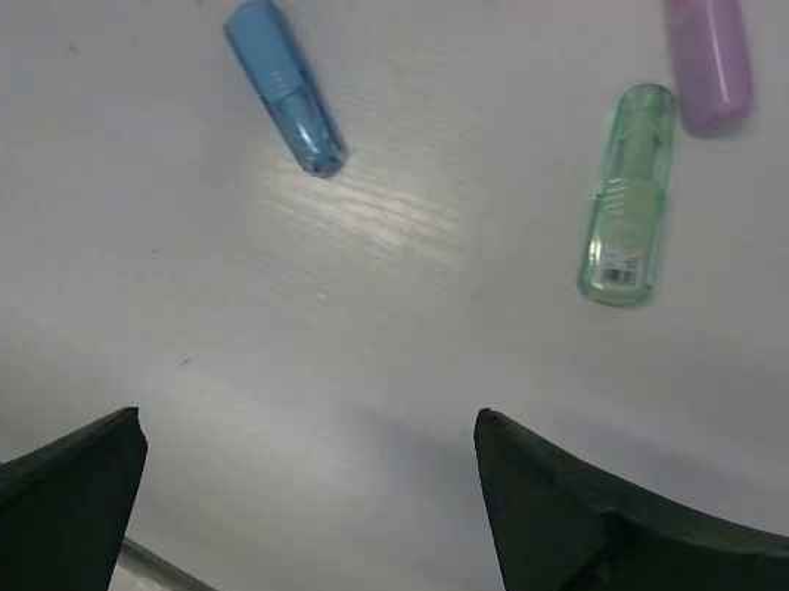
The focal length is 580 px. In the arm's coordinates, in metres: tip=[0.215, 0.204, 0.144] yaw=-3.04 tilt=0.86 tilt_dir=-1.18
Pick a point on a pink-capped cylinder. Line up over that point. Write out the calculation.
Pink-capped cylinder: at (705, 28)
Spot straight below the gripper: (406, 376)
Gap right in the picture: about 0.114 m
Gap up in the picture: about 0.131 m
Picture right, in the arm's axes = (cos(yaw), sin(yaw)) = (cos(-3.04), sin(-3.04)) = (-0.995, -0.101)
Picture up, in the arm's axes = (-sin(yaw), cos(yaw)) = (0.101, -0.995)
Move = gap right * picture right + gap up * picture up = 0.114 * (-0.995, -0.101) + 0.131 * (0.101, -0.995) = (-0.100, -0.142) m
Target = tip + move = (0.215, 0.204) + (-0.100, -0.142) = (0.115, 0.062) m
Distance to move = sqrt((-0.100)^2 + (-0.142)^2) = 0.174 m
Already lined up (within 0.02 m)? 0.174 >= 0.02, so no
